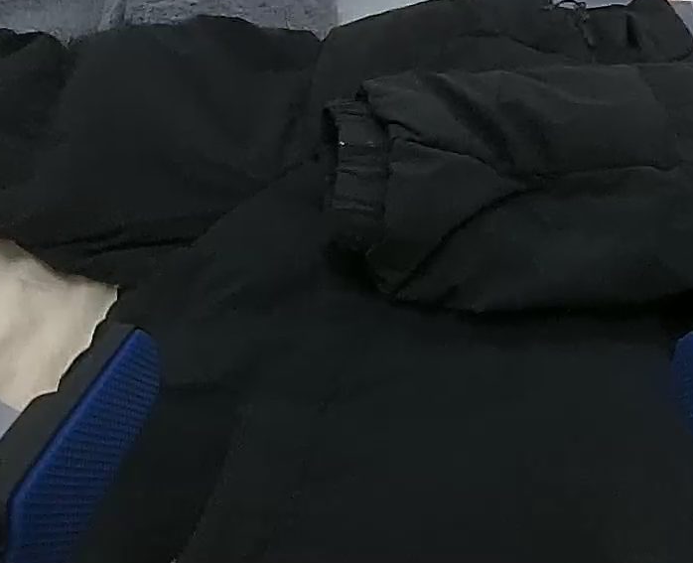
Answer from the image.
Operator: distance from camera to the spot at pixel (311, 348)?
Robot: 27.4 centimeters
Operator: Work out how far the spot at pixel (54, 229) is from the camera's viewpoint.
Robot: 32.2 centimeters
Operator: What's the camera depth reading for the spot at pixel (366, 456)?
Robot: 22.9 centimeters
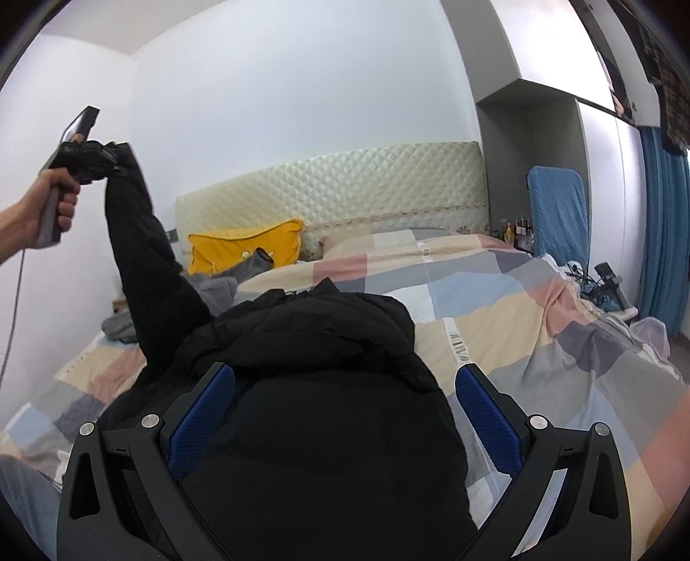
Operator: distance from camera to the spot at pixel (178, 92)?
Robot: 113.1 centimeters
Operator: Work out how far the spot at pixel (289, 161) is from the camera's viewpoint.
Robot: 127.3 centimeters
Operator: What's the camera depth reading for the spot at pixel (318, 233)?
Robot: 129.3 centimeters
